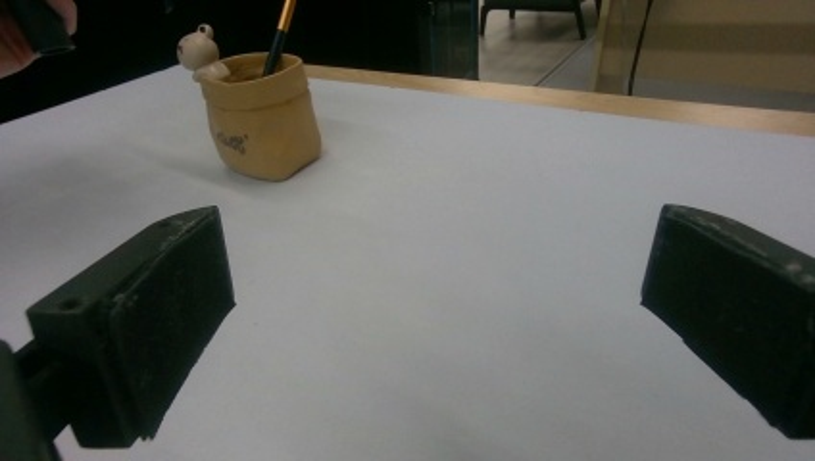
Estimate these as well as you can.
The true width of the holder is three inches.
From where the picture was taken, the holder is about eleven inches away.
